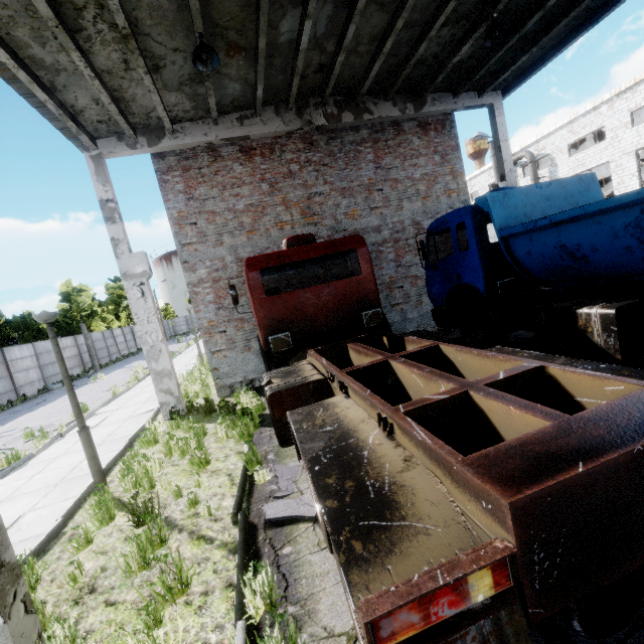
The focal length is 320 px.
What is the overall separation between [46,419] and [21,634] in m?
14.2

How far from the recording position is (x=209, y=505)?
441 cm

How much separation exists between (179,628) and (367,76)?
1179 centimetres

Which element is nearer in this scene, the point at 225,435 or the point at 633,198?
the point at 633,198

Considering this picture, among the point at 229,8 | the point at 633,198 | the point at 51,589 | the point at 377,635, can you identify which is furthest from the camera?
the point at 229,8

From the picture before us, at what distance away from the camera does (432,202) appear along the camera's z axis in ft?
38.8

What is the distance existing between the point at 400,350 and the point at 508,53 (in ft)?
34.1

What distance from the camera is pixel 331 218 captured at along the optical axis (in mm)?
11039

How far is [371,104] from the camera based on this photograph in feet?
34.0

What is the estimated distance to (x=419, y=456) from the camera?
81.8 inches

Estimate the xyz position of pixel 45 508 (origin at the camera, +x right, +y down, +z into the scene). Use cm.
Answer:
(-496, 335, 578)

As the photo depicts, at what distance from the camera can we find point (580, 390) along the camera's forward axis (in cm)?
235

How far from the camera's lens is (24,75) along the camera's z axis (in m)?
5.93

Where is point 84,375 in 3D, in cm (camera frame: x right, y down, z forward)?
(-2103, 476, 2845)

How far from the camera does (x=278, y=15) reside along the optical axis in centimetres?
671

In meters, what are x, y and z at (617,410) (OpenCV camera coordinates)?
(1.62, 0.48, 1.76)

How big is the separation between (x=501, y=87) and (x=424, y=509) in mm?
14442

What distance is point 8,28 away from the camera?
5.33 m

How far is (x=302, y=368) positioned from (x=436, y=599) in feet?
13.5

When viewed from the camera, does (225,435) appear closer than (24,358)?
Yes

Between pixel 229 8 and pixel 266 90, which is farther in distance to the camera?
pixel 266 90

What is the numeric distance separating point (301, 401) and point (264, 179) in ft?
27.7

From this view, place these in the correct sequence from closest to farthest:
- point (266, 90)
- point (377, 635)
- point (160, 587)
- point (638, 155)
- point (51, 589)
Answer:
point (377, 635) < point (160, 587) < point (51, 589) < point (266, 90) < point (638, 155)
